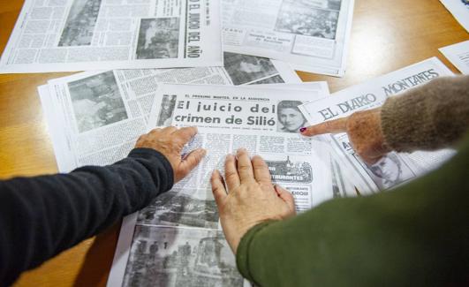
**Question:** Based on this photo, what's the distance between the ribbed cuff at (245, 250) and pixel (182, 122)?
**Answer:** It's about 33.4 cm.

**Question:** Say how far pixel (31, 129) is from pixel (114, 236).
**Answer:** I get 31.3 cm.

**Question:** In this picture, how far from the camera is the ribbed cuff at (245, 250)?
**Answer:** About 69.1 cm from the camera.

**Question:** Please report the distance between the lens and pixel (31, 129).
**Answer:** 93.0 cm or so.

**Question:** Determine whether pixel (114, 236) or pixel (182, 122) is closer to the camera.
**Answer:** That would be pixel (114, 236).

